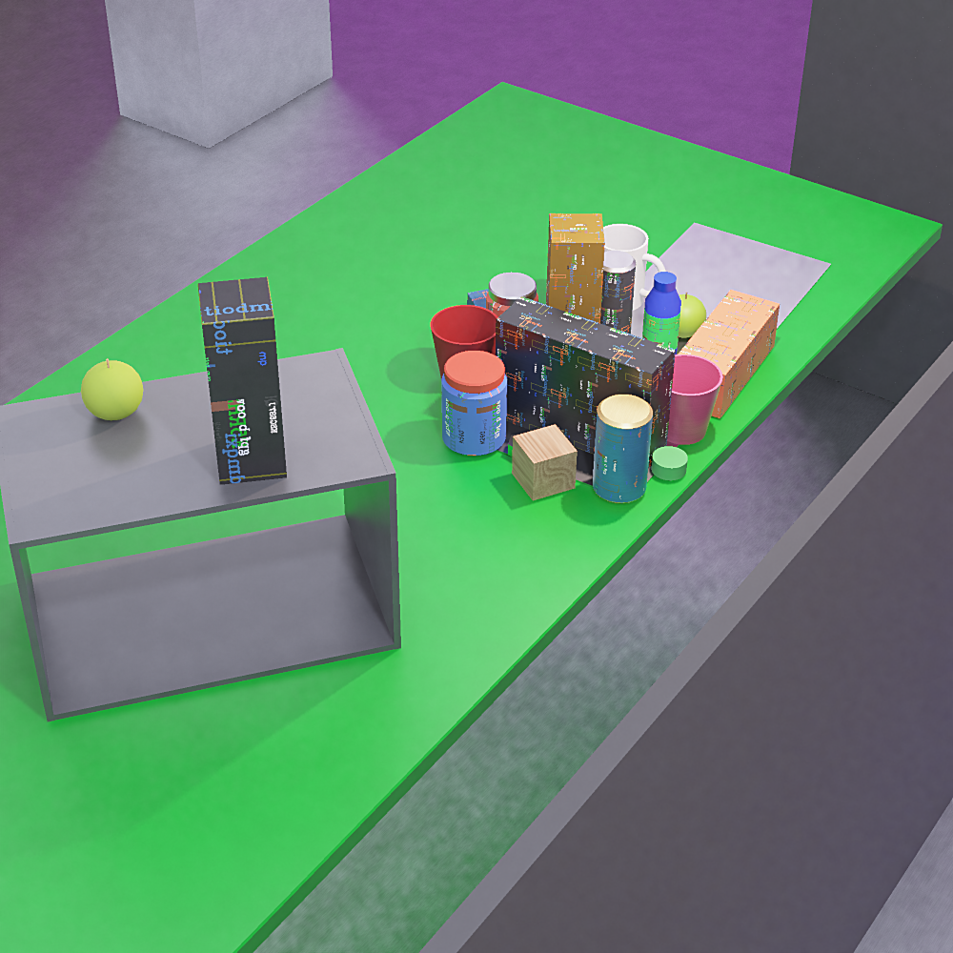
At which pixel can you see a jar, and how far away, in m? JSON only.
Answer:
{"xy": [474, 403], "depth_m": 2.138}

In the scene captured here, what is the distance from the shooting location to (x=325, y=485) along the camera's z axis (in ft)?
5.783

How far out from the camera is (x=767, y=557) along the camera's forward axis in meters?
1.432

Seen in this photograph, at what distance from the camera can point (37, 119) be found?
421.1 centimetres

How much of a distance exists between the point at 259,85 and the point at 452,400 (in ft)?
7.343

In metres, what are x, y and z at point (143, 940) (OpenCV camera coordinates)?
(-0.311, 0.433, 1.634)

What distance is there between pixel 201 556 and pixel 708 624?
2.748 ft

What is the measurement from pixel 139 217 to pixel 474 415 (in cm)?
192.7

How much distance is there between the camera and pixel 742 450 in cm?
322.4

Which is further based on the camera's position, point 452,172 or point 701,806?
point 452,172

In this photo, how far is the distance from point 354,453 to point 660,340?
2.183ft

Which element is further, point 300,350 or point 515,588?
point 300,350

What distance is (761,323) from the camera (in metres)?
2.306

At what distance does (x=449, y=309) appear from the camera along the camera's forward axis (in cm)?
230.4

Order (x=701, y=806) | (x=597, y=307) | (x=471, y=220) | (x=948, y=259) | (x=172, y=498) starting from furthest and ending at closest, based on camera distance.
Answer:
(x=948, y=259) > (x=471, y=220) > (x=597, y=307) > (x=172, y=498) > (x=701, y=806)

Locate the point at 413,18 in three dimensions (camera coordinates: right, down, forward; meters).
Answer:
(-0.169, -1.221, 4.666)

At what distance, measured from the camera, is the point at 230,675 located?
1.891 meters

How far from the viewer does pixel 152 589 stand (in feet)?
6.547
